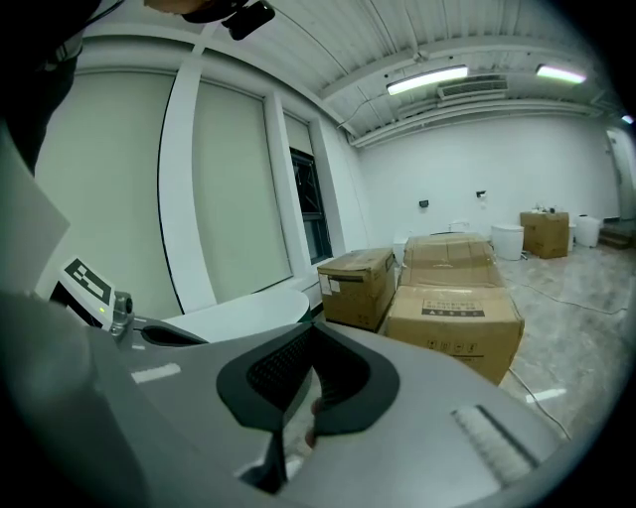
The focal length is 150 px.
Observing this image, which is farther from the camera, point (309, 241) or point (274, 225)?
point (309, 241)

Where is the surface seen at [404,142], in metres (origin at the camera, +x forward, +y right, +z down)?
(2.107, 1.621, -1.940)

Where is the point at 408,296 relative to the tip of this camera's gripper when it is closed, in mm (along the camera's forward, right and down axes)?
(510, 446, 162)

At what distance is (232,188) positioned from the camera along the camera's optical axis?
1023 mm

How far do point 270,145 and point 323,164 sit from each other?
0.799 m

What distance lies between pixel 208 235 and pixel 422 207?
117.59 inches

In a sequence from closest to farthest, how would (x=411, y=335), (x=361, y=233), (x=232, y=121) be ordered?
(x=411, y=335) < (x=232, y=121) < (x=361, y=233)

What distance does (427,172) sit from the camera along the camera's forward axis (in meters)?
2.031

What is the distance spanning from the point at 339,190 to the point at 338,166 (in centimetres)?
39.8

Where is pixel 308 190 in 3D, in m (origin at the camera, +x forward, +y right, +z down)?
(1.968, -0.084, -0.825)

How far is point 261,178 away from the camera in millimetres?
1231

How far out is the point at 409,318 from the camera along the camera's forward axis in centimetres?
47.8

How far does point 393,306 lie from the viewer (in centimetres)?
58.4

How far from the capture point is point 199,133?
78.7cm

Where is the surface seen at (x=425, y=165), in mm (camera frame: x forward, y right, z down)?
(2020, 1906, -1461)

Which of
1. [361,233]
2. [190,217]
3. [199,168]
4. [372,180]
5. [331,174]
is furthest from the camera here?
[372,180]

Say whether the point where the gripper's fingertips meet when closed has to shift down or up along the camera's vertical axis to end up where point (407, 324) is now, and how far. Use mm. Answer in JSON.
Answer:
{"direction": "down", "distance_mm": 231}

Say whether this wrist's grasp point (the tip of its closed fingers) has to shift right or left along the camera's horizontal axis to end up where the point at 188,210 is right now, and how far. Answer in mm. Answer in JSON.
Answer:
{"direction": "left", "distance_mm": 700}

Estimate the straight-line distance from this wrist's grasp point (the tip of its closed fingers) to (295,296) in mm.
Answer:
757

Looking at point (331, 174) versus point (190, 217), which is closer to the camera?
point (190, 217)

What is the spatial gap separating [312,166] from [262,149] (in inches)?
33.11

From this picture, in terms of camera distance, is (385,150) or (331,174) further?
(385,150)

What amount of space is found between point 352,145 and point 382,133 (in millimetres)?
575

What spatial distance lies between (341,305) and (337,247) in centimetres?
98.9

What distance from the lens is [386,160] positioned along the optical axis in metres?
2.385

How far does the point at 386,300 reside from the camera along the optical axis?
1133mm

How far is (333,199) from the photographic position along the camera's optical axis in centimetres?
186.4
